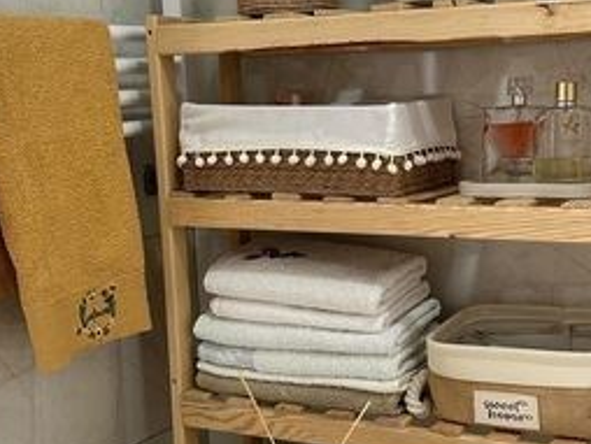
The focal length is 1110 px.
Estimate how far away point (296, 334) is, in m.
1.43
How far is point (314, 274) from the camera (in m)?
1.45
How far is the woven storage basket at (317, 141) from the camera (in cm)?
137.7
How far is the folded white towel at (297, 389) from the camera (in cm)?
139.2
